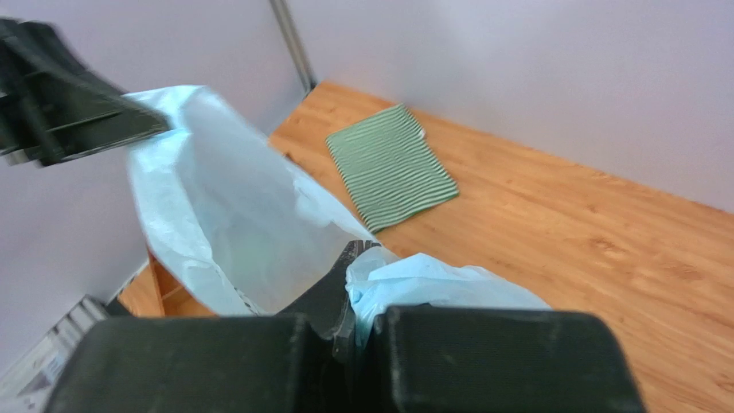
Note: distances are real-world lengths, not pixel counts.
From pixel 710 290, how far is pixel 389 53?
68.6cm

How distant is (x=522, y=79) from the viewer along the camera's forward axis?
0.64 m

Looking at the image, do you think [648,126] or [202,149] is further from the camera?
[648,126]

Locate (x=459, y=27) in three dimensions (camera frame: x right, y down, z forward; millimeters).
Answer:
(168, -307, 635)

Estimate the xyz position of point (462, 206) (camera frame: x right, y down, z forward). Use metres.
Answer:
(0.192, 0.003, 0.710)

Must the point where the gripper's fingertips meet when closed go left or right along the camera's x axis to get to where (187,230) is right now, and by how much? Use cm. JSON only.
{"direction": "left", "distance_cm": 12.4}

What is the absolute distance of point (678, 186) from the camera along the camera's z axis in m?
0.63

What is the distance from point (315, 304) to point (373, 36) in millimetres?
783

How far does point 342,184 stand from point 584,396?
2.527 feet

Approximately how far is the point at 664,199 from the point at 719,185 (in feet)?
0.24

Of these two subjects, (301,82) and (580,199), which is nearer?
(580,199)

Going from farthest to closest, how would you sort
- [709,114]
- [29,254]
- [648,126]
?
1. [29,254]
2. [648,126]
3. [709,114]

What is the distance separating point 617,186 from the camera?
2.202ft

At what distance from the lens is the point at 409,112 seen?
0.85 meters

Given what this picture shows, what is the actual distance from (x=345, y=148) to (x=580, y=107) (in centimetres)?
46.2

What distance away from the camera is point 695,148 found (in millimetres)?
560

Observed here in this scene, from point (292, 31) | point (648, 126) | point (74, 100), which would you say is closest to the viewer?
point (74, 100)

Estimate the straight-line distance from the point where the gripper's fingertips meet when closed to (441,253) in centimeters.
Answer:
54.1

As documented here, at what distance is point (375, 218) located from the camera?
2.365 ft

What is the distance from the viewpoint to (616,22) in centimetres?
48.9

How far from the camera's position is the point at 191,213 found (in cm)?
26.4

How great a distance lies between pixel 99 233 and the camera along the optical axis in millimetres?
731

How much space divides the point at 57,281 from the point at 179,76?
1.523ft

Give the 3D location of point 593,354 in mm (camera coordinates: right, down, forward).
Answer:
(20, 13, 31)

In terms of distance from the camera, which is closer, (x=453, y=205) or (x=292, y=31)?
(x=453, y=205)

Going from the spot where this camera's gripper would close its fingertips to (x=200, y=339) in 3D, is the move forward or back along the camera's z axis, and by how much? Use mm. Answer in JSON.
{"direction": "back", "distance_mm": 117}

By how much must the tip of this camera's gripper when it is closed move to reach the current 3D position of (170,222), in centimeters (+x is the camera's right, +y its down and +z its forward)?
(-13.8, -0.5, 11.6)
